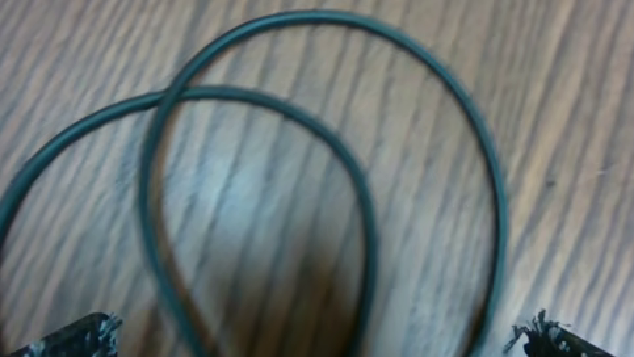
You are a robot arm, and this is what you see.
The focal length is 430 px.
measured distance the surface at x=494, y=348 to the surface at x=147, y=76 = 13.9 centimetres
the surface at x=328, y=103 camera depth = 14.0 centimetres
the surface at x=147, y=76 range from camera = 13.7 centimetres
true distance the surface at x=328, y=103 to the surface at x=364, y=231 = 4.3 centimetres
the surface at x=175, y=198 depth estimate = 13.1 centimetres
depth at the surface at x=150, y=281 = 12.6 centimetres
